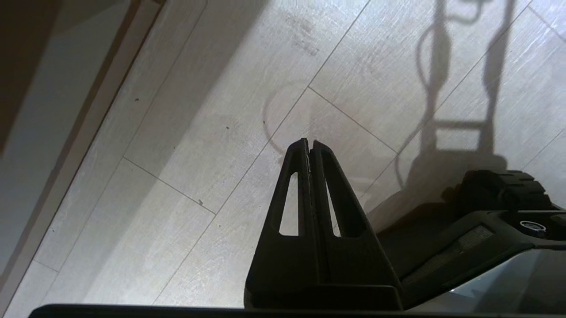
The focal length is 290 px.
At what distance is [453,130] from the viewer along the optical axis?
1.537 feet

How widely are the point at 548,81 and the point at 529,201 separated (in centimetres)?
20.9

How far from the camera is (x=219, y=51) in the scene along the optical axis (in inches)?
17.19

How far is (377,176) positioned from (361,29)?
23.6 cm

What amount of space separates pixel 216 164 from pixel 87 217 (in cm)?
27.2

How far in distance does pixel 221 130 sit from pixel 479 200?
16.24 inches

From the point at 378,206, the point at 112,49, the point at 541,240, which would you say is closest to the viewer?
the point at 541,240

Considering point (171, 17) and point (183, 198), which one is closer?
point (171, 17)

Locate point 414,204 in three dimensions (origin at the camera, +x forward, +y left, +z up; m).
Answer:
(0.510, -0.233, -0.077)

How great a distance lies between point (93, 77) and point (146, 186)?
0.650 ft

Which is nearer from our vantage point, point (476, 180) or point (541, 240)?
point (541, 240)

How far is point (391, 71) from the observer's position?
44.2 cm

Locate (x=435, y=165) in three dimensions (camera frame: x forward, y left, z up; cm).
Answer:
(48.7, -26.0, -0.7)

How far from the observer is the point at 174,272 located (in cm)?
56.4

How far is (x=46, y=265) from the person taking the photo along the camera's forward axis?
0.574 m

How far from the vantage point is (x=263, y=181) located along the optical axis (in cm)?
50.3

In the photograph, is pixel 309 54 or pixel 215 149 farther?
pixel 215 149

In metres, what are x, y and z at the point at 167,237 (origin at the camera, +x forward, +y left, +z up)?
(0.540, 0.217, -0.143)

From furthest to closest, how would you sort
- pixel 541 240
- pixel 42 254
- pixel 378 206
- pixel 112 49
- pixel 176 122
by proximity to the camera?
pixel 42 254 > pixel 378 206 > pixel 176 122 > pixel 112 49 > pixel 541 240

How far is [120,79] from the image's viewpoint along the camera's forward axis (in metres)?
0.437

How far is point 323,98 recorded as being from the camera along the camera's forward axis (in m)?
0.457

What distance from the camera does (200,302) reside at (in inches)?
23.32

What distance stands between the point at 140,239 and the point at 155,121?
0.234 meters
